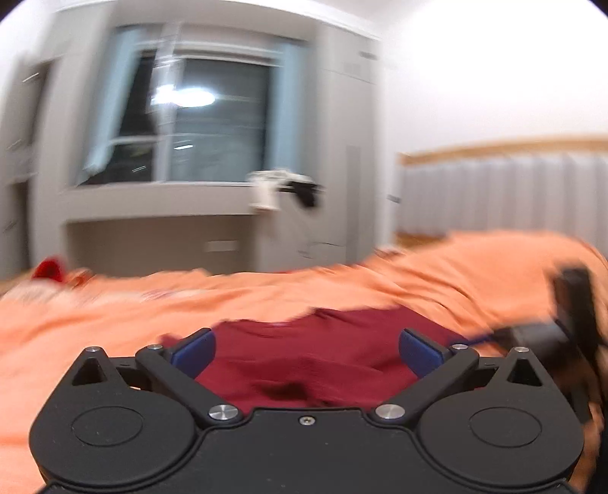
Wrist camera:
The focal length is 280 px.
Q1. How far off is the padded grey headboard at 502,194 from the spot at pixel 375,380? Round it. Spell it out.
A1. four feet

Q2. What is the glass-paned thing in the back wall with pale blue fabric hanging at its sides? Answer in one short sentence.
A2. It is a window with curtains.

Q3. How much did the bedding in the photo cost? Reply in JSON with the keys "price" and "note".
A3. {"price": null, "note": "The photo does not show what the bedding cost, so I can't tell."}

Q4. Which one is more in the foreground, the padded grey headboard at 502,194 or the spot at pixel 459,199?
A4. the padded grey headboard at 502,194

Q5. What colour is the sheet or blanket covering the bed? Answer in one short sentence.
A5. The bed covering is orange.

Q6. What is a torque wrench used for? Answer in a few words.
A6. Tightening bolts to a set torque.

